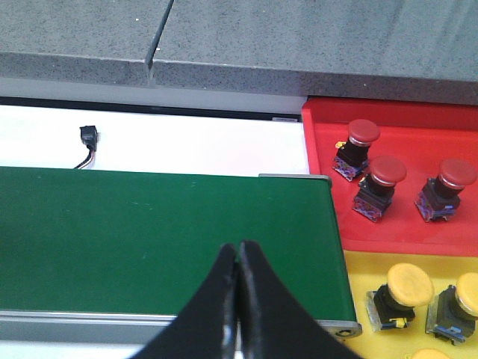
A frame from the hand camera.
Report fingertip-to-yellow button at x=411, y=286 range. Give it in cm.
24.3
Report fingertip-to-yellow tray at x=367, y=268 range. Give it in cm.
31.2
